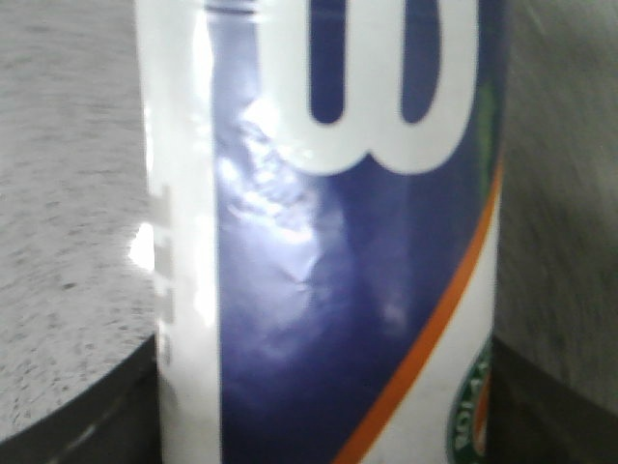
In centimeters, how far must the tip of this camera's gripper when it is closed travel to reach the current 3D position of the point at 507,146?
11.7

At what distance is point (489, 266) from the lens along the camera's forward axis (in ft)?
0.27

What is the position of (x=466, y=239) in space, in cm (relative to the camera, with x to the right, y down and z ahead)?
(2.6, 0.3, 7.7)

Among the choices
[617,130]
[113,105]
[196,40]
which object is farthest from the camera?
[113,105]

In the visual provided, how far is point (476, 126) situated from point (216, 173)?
4.2 centimetres

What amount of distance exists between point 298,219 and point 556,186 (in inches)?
5.79

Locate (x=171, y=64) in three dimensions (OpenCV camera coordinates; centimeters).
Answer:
(-1.9, -2.2, 6.9)

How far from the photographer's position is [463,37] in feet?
0.23

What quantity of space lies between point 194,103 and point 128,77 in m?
0.16

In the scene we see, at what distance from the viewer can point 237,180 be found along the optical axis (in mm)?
70

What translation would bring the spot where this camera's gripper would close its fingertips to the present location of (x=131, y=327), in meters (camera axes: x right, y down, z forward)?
(-0.079, 0.015, 0.093)

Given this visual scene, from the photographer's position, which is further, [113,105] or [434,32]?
[113,105]

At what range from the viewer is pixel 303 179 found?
0.230 feet

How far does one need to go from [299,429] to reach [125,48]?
186 millimetres

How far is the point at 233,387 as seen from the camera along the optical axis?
0.07m

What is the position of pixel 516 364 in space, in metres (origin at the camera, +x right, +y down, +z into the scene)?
(0.038, 0.026, 0.087)

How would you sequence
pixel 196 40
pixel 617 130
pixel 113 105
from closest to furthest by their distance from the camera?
pixel 196 40 → pixel 617 130 → pixel 113 105

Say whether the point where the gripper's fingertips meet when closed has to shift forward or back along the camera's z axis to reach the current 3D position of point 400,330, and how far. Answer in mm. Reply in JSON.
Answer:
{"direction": "back", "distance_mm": 42}

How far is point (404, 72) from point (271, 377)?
50mm

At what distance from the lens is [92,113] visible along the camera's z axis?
21.0 cm

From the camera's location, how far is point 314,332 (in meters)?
0.07

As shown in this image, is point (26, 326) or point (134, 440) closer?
point (134, 440)

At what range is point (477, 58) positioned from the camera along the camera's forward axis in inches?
2.92

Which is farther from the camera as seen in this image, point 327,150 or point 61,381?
point 61,381

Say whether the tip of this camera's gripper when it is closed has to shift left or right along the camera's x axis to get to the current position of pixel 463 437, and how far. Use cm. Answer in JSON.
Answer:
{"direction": "right", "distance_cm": 1.9}

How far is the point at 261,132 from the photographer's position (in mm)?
69

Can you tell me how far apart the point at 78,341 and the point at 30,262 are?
0.04 m
